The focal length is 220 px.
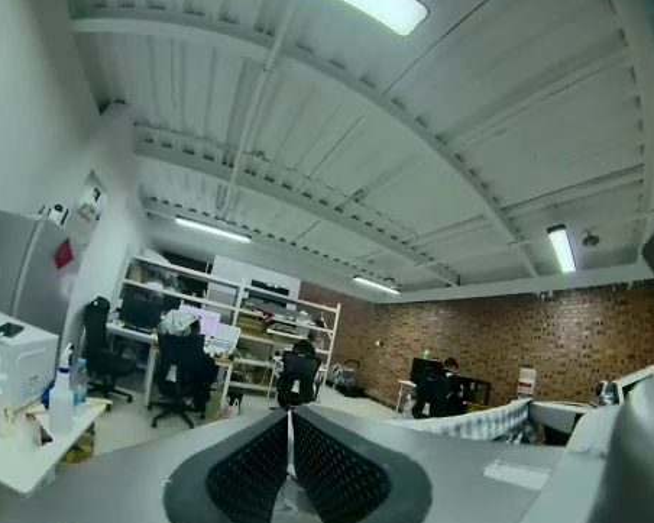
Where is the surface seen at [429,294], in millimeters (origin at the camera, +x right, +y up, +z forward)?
(2116, -637, 4421)

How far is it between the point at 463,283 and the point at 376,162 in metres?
3.297

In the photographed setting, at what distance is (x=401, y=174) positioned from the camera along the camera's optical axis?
82.27 inches

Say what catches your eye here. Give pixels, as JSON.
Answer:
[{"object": "cloth", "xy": [488, 422]}]

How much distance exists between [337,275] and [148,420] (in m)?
4.256

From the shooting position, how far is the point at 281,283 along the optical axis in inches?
209.06

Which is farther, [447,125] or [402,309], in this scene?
[402,309]

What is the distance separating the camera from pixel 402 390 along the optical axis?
3.830 m

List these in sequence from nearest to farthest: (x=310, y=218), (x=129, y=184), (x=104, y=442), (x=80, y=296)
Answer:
1. (x=104, y=442)
2. (x=80, y=296)
3. (x=129, y=184)
4. (x=310, y=218)

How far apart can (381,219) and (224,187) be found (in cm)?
205.0

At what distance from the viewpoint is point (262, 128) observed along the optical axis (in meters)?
1.744

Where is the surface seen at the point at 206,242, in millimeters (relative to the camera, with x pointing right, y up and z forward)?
(-2181, 400, 3611)

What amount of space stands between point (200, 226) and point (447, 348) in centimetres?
461.1

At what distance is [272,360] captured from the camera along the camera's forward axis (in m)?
3.333

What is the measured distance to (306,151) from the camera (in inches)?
77.77

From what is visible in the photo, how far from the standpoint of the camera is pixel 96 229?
53.51 inches

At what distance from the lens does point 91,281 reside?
1.405 m

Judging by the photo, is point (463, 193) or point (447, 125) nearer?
point (447, 125)
